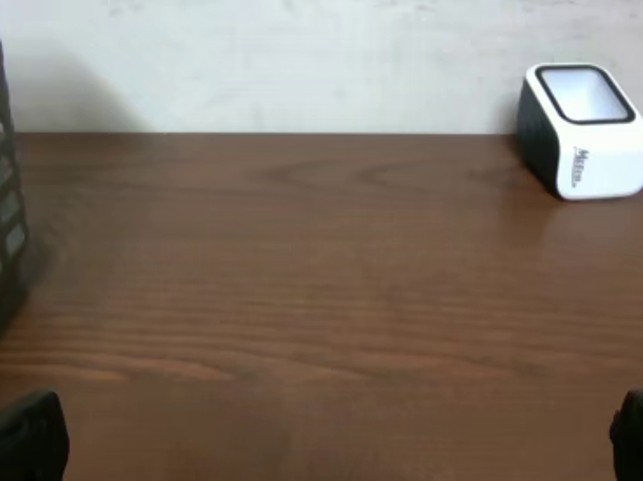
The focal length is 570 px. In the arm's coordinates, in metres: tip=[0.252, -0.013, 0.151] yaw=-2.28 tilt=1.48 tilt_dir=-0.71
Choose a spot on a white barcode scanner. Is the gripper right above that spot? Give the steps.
White barcode scanner: at (584, 135)
Spot straight below the gripper: below the image
Error right in the image ≈ 0.211 m
Error up in the image ≈ 0.382 m
Image right, in the arm's axes = (cos(yaw), sin(yaw)) = (cos(-2.28), sin(-2.28)) = (-0.651, -0.759)
Image up, in the arm's axes = (-sin(yaw), cos(yaw)) = (0.759, -0.651)
Move = error right × image right + error up × image up = 0.211 × (-0.651, -0.759) + 0.382 × (0.759, -0.651) = (0.153, -0.409) m
New position = tip + move = (0.252, -0.013) + (0.153, -0.409) = (0.405, -0.422) m
Distance to move = √(0.153² + (-0.409)²) = 0.437 m
Lined up (within 0.02 m)? 0.437 ≥ 0.02, so no
